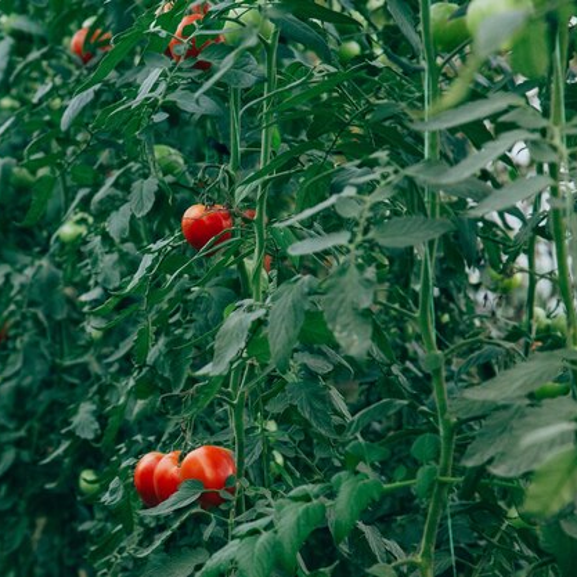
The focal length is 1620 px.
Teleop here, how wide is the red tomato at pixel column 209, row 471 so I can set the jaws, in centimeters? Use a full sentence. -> The physical width of the red tomato at pixel column 209, row 471 comes out to 7.2 cm.
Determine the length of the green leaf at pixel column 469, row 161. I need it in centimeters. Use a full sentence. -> The actual length of the green leaf at pixel column 469, row 161 is close to 10.8 cm.
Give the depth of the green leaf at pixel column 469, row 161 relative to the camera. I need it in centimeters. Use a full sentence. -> The distance between the lens and the green leaf at pixel column 469, row 161 is 146.2 cm.
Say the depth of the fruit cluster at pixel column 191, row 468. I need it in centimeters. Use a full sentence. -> The fruit cluster at pixel column 191, row 468 has a depth from the camera of 191.8 cm.
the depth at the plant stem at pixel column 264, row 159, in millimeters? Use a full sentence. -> The distance between the lens and the plant stem at pixel column 264, row 159 is 1939 mm.
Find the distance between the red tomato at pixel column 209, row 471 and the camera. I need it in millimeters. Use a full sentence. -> From the lens, the red tomato at pixel column 209, row 471 is about 1907 mm away.
